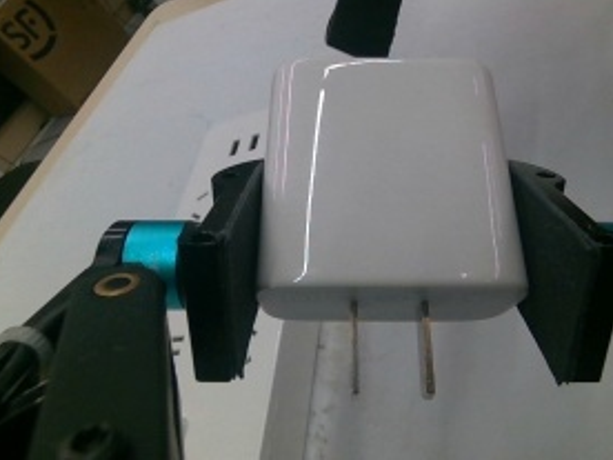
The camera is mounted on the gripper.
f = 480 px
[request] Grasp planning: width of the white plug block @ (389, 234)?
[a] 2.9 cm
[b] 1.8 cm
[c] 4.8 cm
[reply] c
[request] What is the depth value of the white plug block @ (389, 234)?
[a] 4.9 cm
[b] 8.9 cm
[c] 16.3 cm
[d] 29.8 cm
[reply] b
